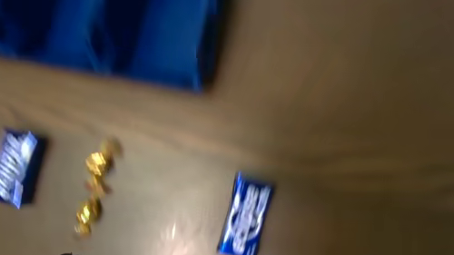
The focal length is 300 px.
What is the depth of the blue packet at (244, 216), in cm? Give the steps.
True span: about 3.4 cm
Endpoints: (229, 213), (263, 221)
Span in the image = sqrt((263 - 229)^2 + (221 - 213)^2) = 35 px
Distance = focal length * true span / span in the image = 300 * 3.4 / 35 = 29.1 cm
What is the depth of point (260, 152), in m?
0.31
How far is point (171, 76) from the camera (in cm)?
31.5
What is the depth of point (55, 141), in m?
0.32
